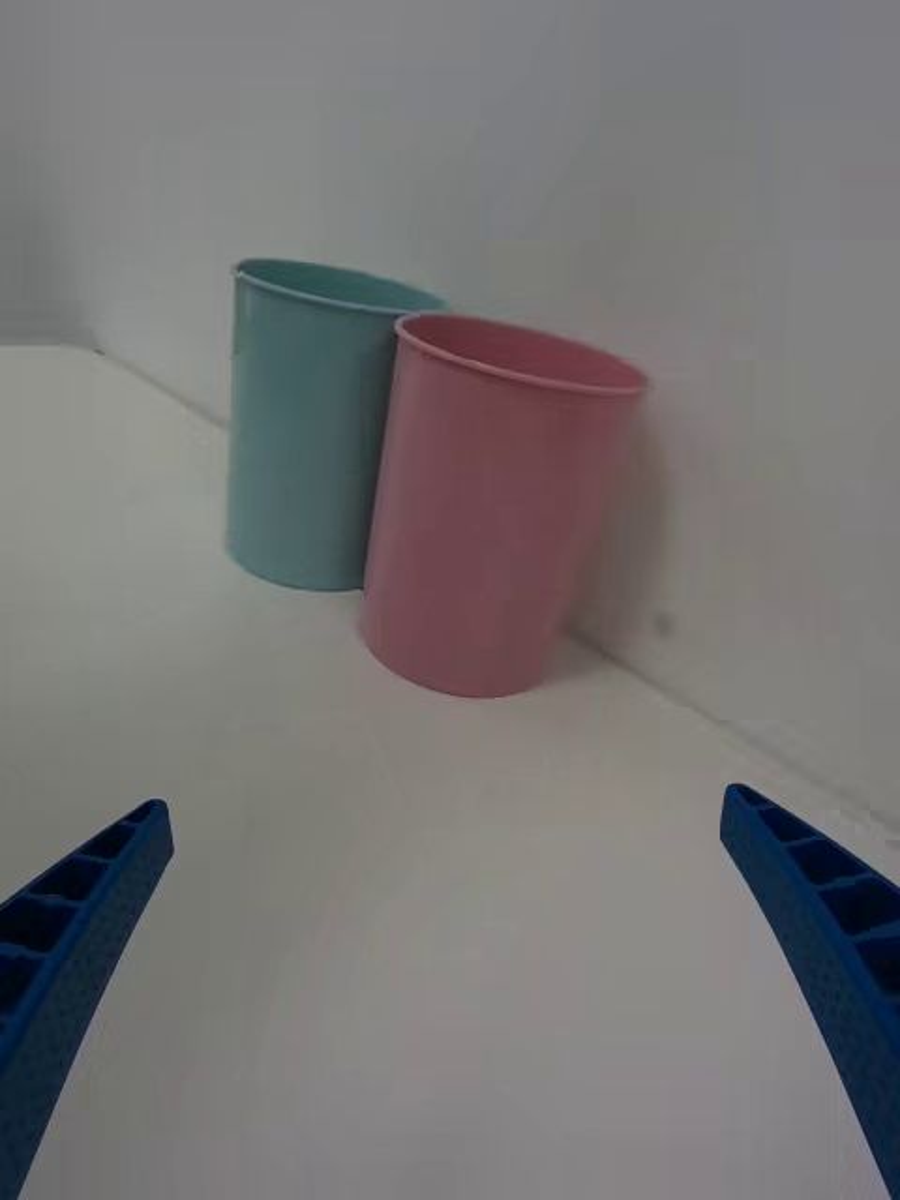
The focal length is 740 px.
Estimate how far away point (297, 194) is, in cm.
68.3
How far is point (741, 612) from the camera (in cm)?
51.3
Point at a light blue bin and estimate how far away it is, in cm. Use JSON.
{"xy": [302, 422], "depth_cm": 51.7}
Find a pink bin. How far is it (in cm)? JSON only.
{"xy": [492, 507], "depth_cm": 44.0}
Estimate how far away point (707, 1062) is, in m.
0.317
